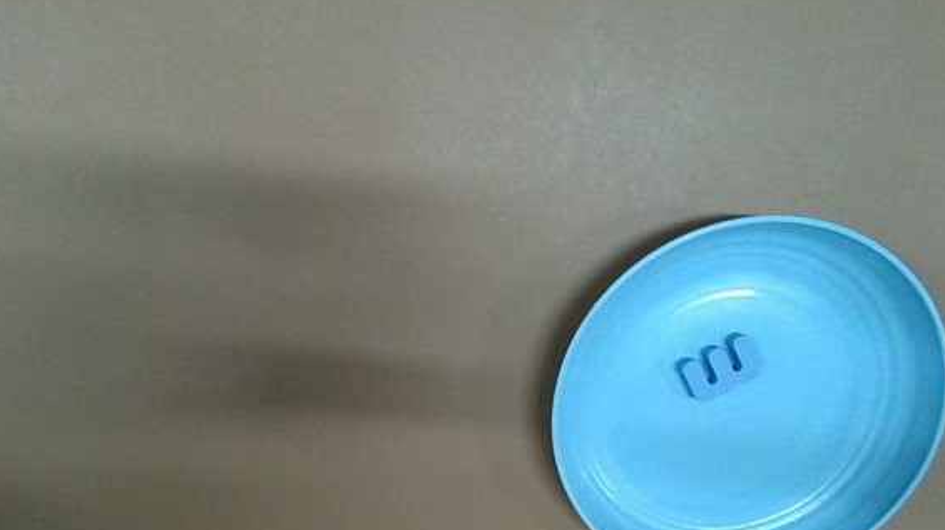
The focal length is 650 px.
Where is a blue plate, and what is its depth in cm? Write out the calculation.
Position in the image: (850, 507)
Opposite edges: (591, 529), (912, 272)
Apparent size = sqrt((912 - 591)^2 + (529 - 272)^2) = 411 px
Actual size ≈ 19.6 cm
Depth = focal length * actual size / apparent size = 650 * 19.6 / 411 = 31.0 cm
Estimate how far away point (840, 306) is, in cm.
32.2
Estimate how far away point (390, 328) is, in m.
0.334
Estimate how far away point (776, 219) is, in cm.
29.1
